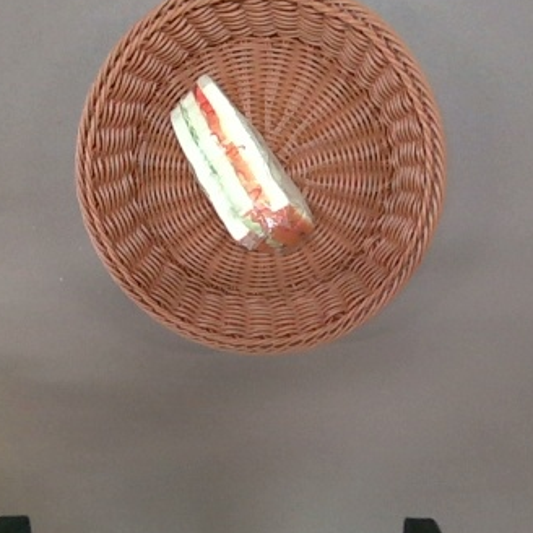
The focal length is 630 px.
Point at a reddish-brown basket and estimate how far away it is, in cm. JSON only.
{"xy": [309, 64], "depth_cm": 50.8}
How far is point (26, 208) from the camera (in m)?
0.57
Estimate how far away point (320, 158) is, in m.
0.53
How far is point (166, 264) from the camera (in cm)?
56.1
